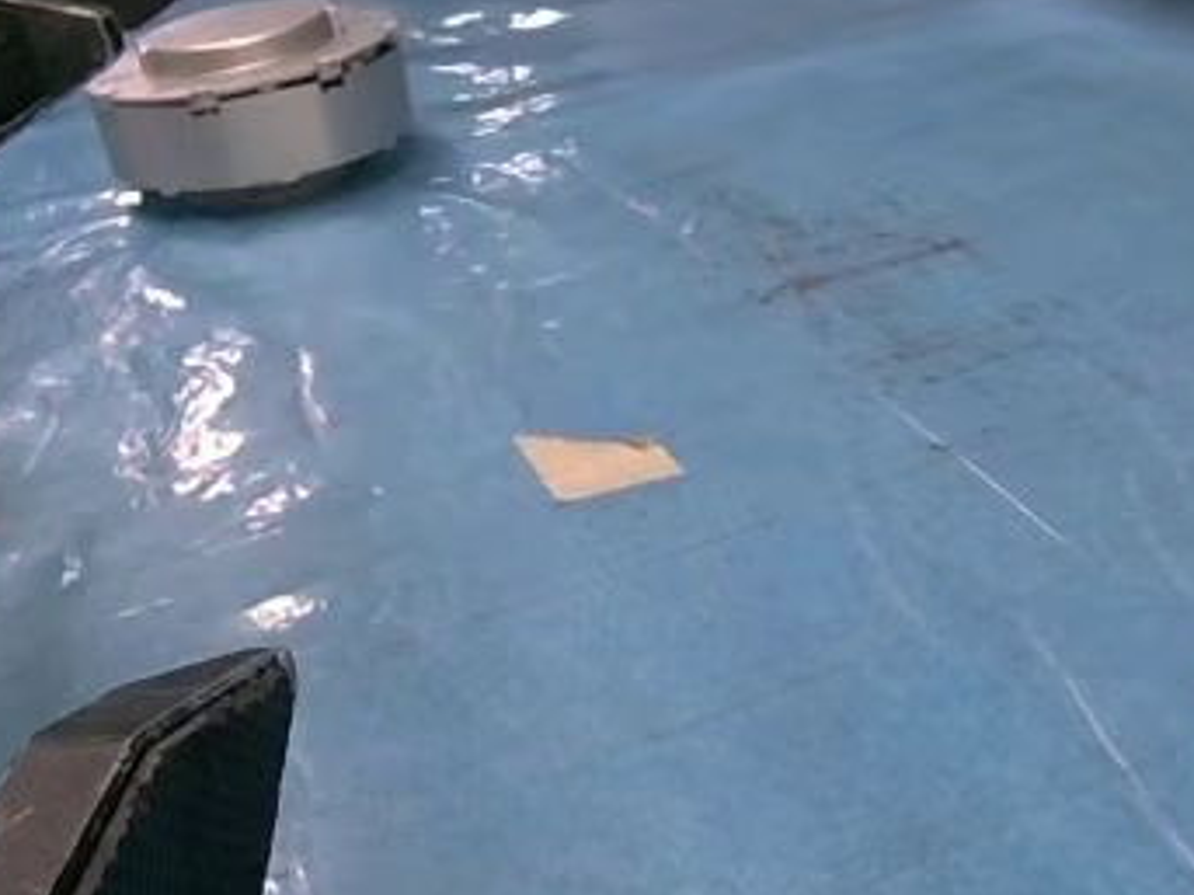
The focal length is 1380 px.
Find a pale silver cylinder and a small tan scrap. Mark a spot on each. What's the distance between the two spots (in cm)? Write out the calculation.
Pale silver cylinder: pixel (245, 99), depth ≈ 36.1 cm
Small tan scrap: pixel (593, 464), depth ≈ 25.5 cm
Gap in the image plane ≈ 14.1 cm
Depth gap = 36.1 − 25.5 = 10.6 cm
Total distance = √(gap in the image plane² + depth gap²) = √(14.1² + 10.6²) = 17.6 cm
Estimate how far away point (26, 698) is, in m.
0.22
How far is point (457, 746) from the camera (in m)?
0.20
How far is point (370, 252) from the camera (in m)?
0.35
